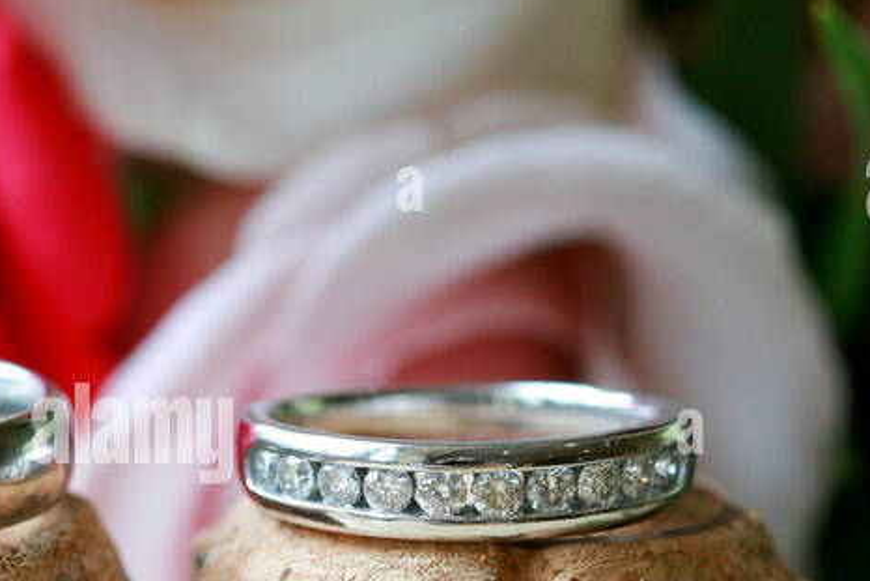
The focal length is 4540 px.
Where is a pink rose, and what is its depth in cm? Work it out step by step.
Position in the image: (490, 303)
Edge pixels: (107, 382), (796, 262)
Size in the image = √((796 - 107)² + (382 - 262)²) = 699 px
True size ≈ 4.1 cm
Distance from the camera = focal length · true size / size in the image = 4540 · 4.1 / 699 = 26.6 cm
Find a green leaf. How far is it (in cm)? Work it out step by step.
Position in the image: (867, 141)
Edge pixels: (842, 8), (852, 329)
Size in the image = √((852 - 842)² + (329 - 8)²) = 321 px
True size ≈ 1.8 cm
Distance from the camera = focal length · true size / size in the image = 4540 · 1.8 / 321 = 25.5 cm
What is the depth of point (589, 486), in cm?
22.2
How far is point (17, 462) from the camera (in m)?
0.225
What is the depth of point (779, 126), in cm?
28.8
